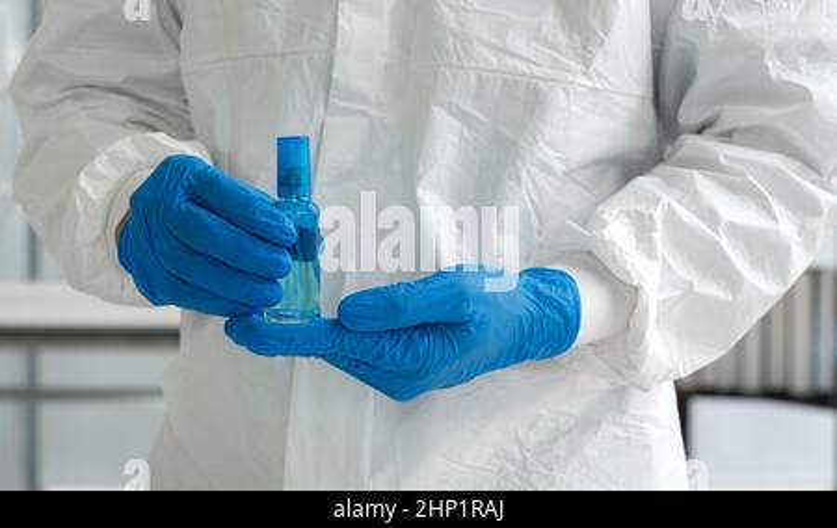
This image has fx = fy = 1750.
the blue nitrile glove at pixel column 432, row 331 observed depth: 100.3 cm.
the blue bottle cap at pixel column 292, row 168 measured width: 1.8 cm.
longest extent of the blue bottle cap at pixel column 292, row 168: 3.4 cm.
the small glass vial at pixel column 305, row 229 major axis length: 10.6 cm.
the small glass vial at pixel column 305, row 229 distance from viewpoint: 100.9 cm.
